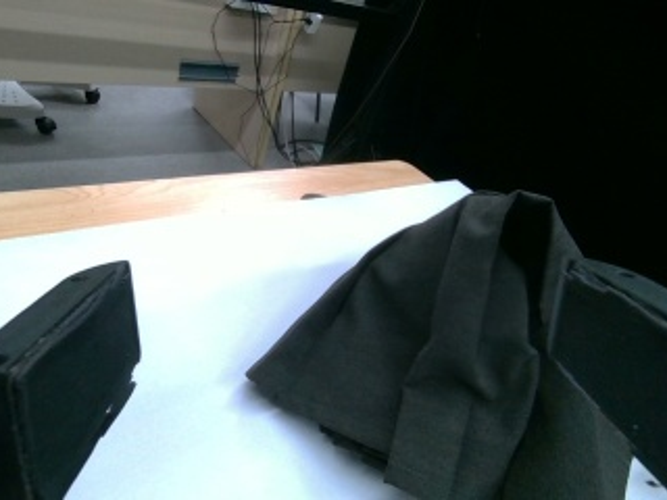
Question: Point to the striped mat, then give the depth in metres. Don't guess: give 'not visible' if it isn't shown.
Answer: not visible

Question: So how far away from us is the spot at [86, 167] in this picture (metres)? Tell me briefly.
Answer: I'd say 1.46 m.

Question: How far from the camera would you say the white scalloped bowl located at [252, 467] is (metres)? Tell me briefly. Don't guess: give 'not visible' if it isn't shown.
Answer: not visible

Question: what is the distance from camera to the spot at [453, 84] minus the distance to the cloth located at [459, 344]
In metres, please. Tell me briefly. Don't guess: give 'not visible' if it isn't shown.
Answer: The spot at [453, 84] is farther by 1.32 m.

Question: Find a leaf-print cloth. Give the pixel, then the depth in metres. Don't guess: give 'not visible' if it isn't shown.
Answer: not visible

